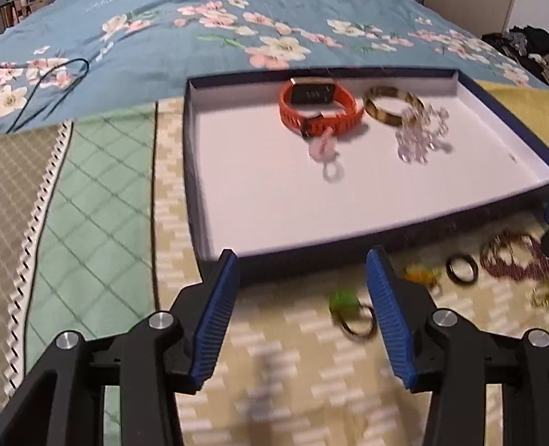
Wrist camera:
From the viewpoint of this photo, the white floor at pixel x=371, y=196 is 21.8cm away.
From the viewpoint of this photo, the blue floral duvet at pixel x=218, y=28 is 52.9cm away.
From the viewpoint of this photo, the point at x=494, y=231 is 19.9cm away.
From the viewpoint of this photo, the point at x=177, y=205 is 20.9cm away.
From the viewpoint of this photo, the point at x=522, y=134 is 24.5cm away.
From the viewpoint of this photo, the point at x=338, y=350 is 15.2cm away.
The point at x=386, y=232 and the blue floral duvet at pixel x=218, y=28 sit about 53.7cm from each other.
